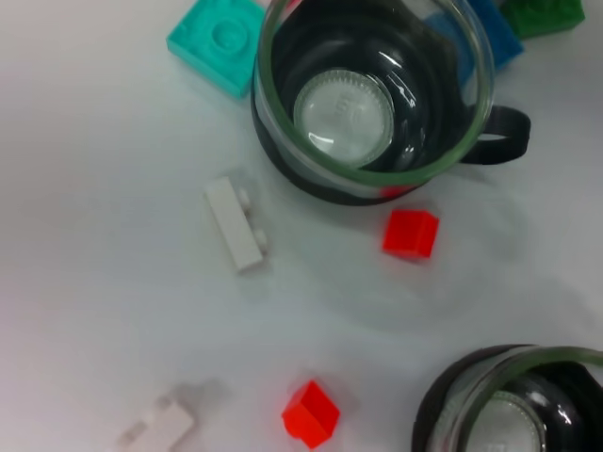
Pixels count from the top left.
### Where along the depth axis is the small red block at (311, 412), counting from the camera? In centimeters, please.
That's 19.4 cm.

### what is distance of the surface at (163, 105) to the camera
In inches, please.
Depth: 8.4 in.

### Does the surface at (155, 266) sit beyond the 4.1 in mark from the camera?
Yes.

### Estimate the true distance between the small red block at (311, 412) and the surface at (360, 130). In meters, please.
Estimated: 0.107 m.

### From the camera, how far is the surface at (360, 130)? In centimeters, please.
Looks like 22.4 cm.

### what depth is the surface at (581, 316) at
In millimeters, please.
228 mm.

